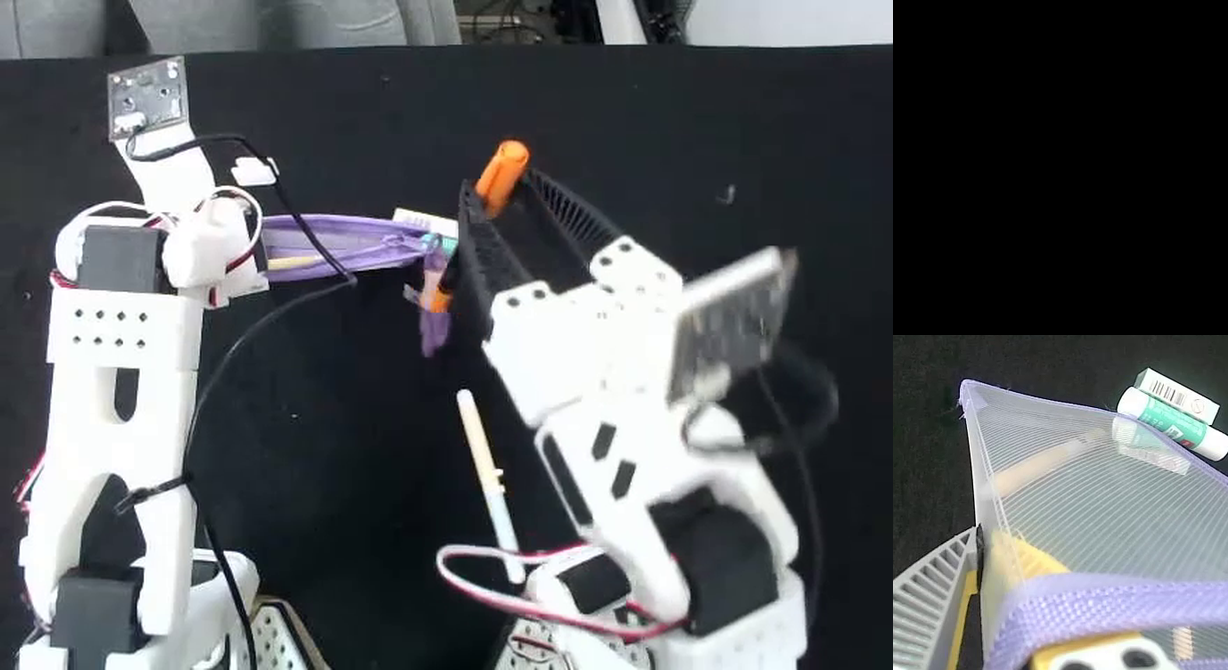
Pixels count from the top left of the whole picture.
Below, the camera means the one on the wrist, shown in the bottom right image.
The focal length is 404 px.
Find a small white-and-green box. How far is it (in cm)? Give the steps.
Location: (1179, 396)
Opposite edges: (1138, 376), (1215, 415)
Size in the image = √((1215 - 1138)² + (415 - 376)²) = 86 px
Actual size ≈ 6.4 cm
Distance from the camera = focal length · actual size / size in the image = 404 · 6.4 / 86 = 30.1 cm
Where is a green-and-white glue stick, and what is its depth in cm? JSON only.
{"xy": [1171, 423], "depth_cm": 29.1}
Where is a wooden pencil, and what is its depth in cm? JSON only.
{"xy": [1037, 469], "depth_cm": 21.5}
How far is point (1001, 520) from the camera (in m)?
0.132
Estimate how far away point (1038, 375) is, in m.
0.271
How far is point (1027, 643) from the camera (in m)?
0.079
